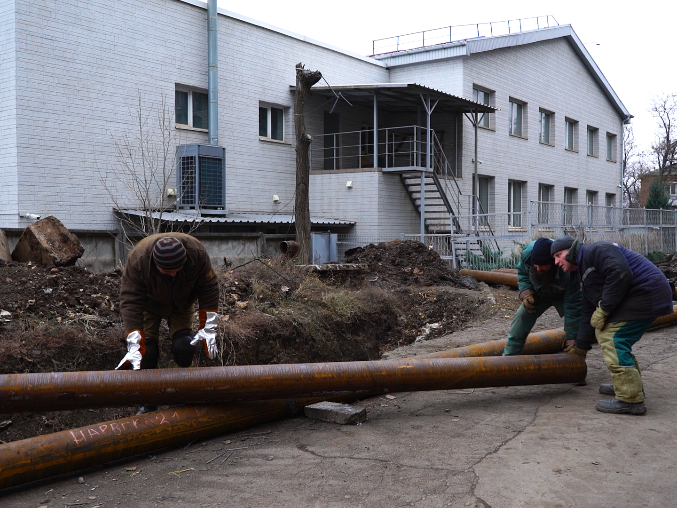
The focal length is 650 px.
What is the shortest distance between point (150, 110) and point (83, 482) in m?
11.1

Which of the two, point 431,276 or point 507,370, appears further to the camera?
point 431,276

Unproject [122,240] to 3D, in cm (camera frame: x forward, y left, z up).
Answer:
(1260, 414, 27)

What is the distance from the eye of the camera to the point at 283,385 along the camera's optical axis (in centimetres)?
461

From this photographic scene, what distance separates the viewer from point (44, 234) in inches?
320

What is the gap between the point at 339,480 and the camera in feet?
12.5

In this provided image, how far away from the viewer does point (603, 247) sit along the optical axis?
4977mm

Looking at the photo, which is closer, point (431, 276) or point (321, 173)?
point (431, 276)

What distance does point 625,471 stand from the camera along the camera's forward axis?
3.78 m

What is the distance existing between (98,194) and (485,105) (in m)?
10.4

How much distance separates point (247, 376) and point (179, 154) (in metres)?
10.0

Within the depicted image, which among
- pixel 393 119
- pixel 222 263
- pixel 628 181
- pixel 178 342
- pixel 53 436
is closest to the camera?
pixel 53 436

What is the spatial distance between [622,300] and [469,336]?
3.49m

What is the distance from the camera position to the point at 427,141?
15.9 m

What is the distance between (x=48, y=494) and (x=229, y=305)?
416 centimetres

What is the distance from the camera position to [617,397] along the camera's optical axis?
498cm

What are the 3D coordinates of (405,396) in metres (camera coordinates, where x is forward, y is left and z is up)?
(5.77, -0.60, -1.26)

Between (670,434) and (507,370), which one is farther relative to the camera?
(507,370)

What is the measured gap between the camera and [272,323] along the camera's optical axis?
760 centimetres

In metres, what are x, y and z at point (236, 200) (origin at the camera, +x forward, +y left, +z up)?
(15.45, 2.40, 1.27)

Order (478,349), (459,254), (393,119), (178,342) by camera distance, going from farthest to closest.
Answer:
(393,119) > (459,254) > (478,349) > (178,342)

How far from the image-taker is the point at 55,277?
285 inches

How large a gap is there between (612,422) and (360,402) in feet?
6.59
